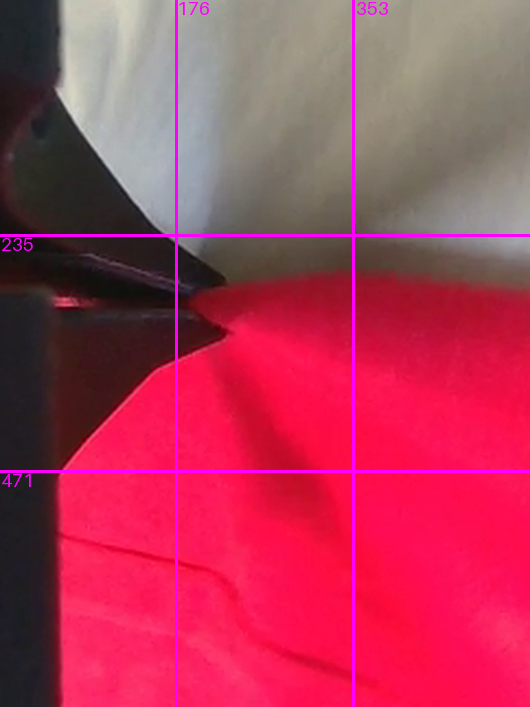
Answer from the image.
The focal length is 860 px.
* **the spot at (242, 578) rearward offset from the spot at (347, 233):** 2.4 cm
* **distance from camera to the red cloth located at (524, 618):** 12.8 cm
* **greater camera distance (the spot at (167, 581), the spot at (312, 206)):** the spot at (167, 581)
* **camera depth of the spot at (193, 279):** 12.7 cm
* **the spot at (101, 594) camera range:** 17.9 cm
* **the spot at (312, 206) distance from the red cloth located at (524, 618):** 7.1 cm
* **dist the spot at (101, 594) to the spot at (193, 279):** 8.2 cm
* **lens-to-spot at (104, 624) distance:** 18.0 cm
